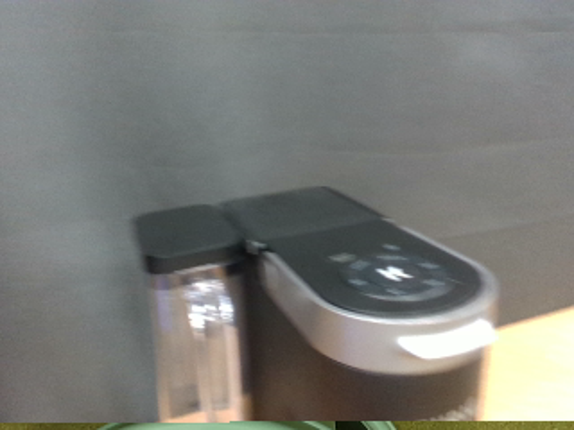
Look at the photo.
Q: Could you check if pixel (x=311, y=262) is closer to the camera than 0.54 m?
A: Yes
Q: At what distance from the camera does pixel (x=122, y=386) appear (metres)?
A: Approx. 0.666 m
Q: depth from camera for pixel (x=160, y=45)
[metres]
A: Approx. 0.562 m
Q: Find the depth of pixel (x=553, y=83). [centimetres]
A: Approx. 69.6 cm
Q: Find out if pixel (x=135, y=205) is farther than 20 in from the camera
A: Yes
